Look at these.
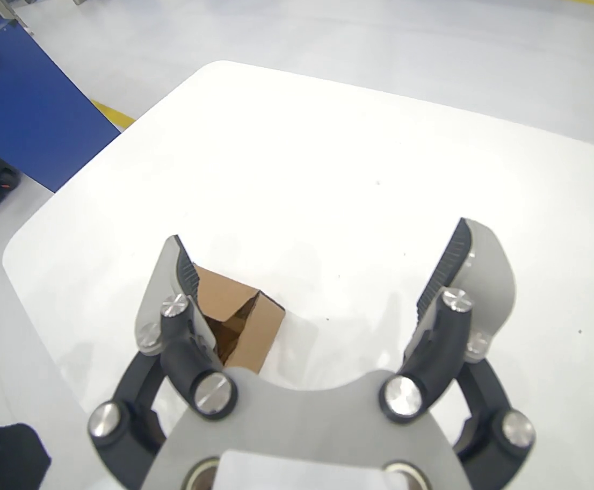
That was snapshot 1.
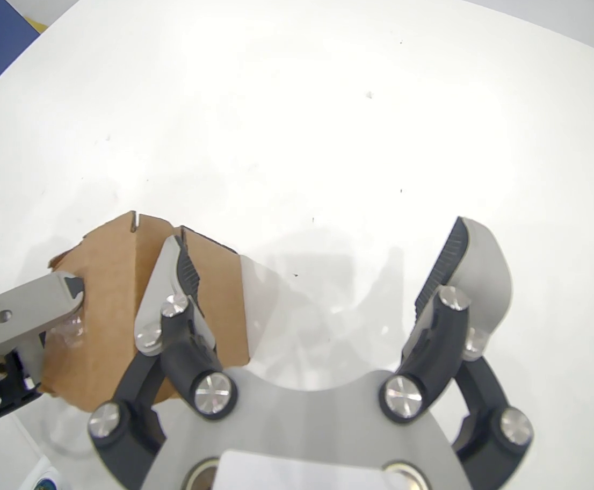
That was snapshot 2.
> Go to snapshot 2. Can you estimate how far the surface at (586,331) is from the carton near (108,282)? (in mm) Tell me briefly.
Just about 291 mm.
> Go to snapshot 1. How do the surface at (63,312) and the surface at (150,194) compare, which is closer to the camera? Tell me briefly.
The surface at (63,312).
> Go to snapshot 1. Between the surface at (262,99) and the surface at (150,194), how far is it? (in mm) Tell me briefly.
Roughly 269 mm.
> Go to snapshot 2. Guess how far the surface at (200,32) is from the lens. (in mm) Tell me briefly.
Estimated at 291 mm.
